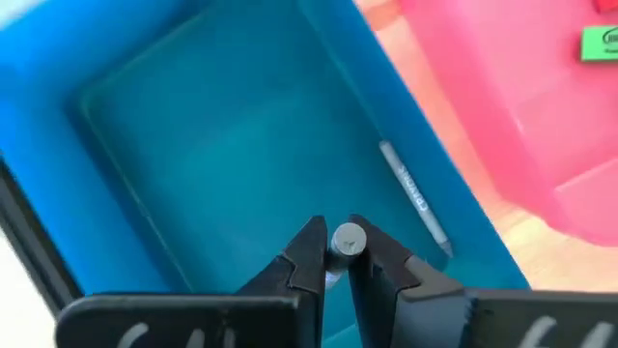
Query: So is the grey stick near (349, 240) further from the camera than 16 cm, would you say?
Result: No
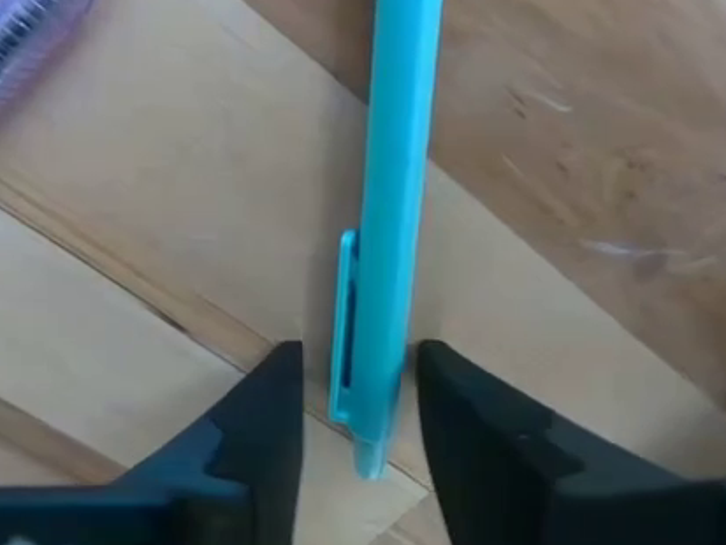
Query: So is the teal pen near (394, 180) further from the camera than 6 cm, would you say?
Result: Yes
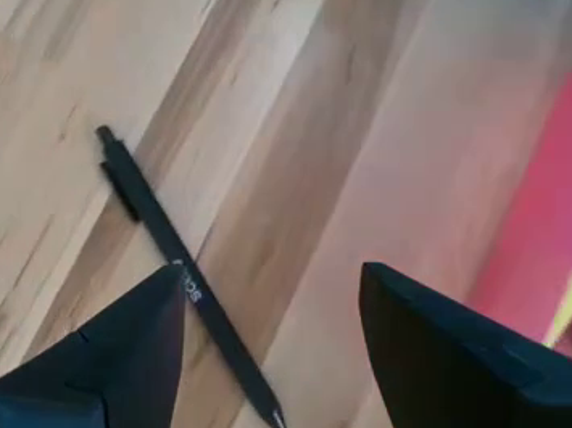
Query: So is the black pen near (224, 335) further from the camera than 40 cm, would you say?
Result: No
